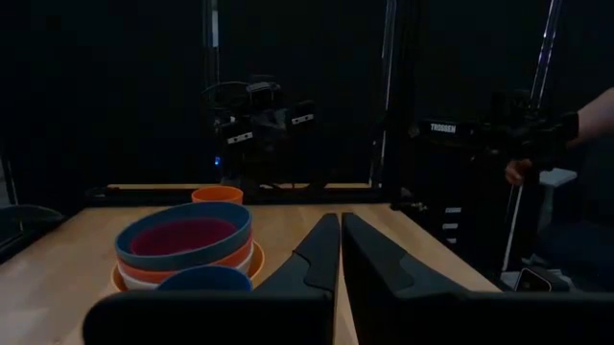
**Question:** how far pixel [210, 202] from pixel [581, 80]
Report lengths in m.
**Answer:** About 2.10m apart.

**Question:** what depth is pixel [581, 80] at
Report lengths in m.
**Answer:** 1.66m, roughly.

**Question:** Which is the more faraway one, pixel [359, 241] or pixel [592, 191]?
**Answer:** Pixel [592, 191], I'd say.

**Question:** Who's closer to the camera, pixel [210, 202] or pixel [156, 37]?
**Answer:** Pixel [210, 202] is closer.

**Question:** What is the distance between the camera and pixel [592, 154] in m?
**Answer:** It's roughly 1.41m from the lens.

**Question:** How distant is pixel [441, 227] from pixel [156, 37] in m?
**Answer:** Best guess: 1.27m.

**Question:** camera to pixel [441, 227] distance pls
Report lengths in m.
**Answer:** 0.86m from the camera.

